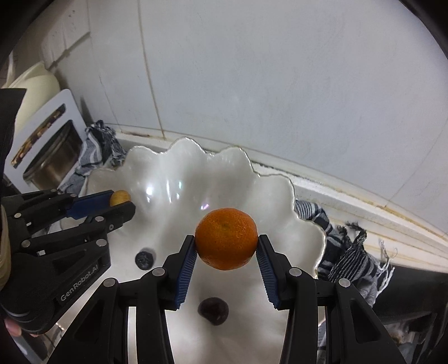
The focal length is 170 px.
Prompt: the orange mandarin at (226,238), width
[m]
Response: Around 0.042 metres, I'd say.

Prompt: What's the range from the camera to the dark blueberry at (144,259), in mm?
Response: 166 millimetres, roughly.

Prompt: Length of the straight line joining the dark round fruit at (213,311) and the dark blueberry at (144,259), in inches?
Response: Best guess: 3.6 inches.

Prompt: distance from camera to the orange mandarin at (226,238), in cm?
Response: About 10.4 centimetres.

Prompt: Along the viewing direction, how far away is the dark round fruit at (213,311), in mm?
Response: It's about 132 millimetres away.

